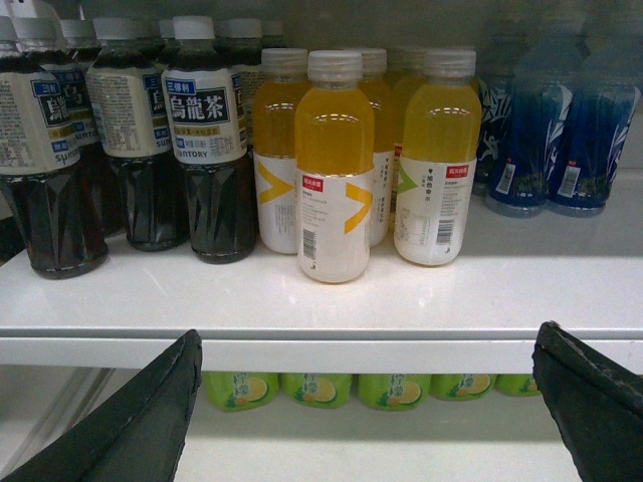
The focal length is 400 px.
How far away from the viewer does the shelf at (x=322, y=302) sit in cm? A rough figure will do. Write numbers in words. thirty-four centimetres
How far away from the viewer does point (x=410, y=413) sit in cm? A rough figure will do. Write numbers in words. fifty-five centimetres
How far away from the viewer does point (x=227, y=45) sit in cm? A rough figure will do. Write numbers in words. thirty-six centimetres
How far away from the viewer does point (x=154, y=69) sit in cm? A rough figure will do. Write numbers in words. thirty-five centimetres
